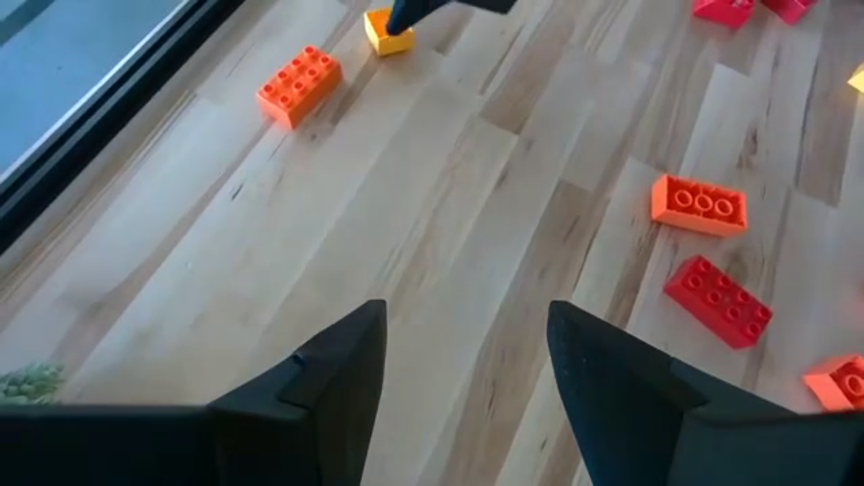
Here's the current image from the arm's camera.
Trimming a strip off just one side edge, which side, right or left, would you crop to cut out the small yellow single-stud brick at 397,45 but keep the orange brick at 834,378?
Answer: left
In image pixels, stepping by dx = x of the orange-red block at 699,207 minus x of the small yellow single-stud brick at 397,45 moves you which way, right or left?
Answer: right
